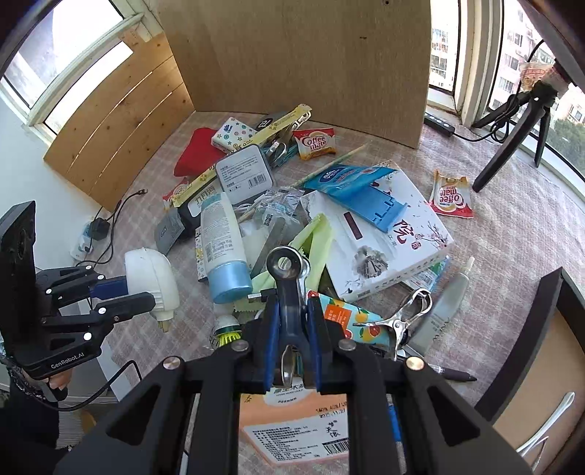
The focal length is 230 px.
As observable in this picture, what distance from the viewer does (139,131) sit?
41.9cm

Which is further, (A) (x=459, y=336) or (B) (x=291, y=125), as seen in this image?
(B) (x=291, y=125)

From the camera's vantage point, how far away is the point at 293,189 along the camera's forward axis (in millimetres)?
242

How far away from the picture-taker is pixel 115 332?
29.8cm

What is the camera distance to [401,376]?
0.062m

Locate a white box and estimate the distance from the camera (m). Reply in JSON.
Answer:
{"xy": [383, 237], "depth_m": 0.192}

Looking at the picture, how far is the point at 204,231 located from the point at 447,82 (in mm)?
456

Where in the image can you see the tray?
(541, 329)

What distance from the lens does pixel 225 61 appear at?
311mm

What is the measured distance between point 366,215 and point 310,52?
246mm

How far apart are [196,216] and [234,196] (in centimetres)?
7.5

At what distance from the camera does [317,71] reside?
0.253m

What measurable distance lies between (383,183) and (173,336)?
32.8 cm

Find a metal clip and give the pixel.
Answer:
(406, 318)

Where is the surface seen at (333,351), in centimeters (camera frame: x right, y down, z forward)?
(1.5, 4.0, 7.7)

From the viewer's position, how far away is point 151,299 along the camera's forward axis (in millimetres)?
158

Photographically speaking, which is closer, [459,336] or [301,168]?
[459,336]

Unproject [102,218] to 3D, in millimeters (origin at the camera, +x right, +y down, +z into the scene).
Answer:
(-499, -66, 432)

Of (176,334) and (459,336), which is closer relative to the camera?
(459,336)

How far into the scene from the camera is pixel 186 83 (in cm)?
41.4
